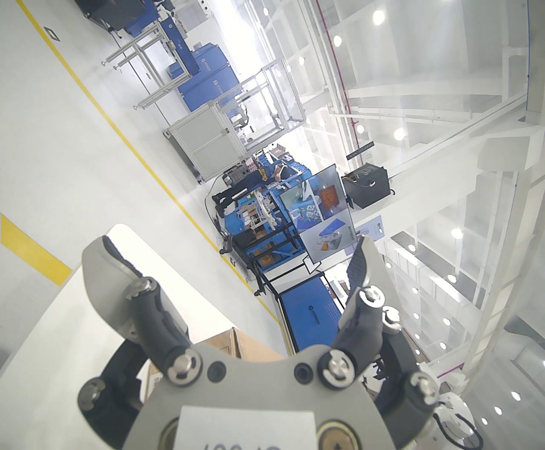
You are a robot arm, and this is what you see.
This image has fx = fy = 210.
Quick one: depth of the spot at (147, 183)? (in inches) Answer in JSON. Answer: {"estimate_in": 71.6}
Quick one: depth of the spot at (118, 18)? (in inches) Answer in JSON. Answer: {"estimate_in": 95.7}
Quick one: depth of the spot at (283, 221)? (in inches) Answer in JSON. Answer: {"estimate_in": 134.1}
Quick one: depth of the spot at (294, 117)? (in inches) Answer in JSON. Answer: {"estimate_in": 128.7}
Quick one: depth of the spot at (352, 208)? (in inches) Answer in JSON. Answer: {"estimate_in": 148.4}
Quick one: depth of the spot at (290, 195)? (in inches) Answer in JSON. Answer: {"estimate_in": 100.7}
